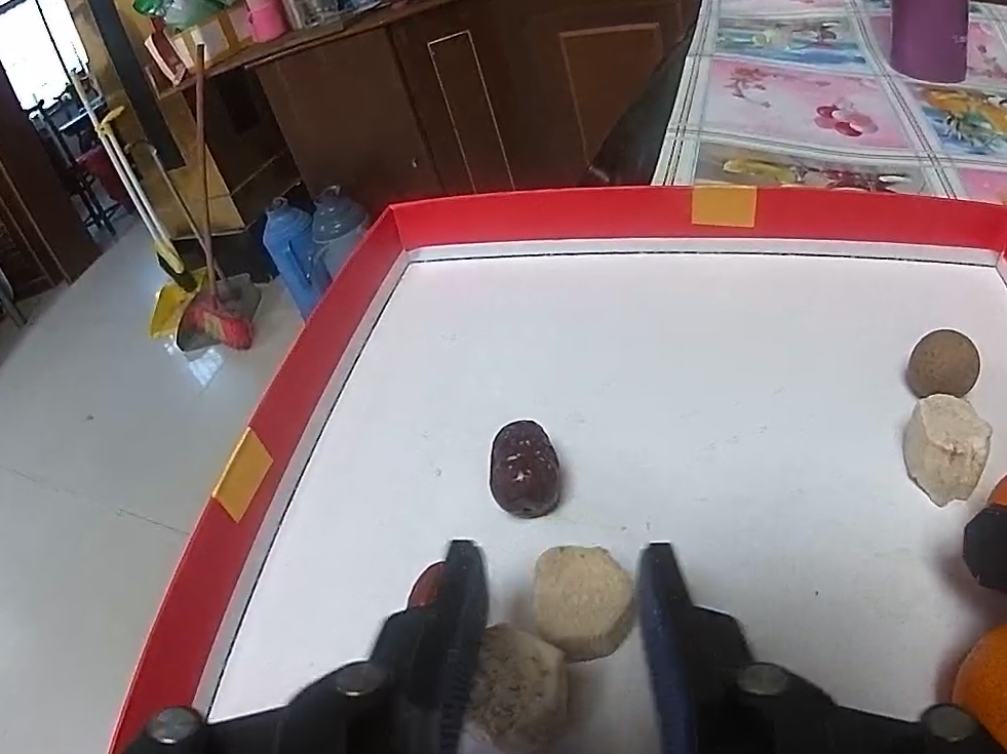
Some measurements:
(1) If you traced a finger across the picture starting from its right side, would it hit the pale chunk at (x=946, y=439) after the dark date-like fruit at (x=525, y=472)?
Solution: no
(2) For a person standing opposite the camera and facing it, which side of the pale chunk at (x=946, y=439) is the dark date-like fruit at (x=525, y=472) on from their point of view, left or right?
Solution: right
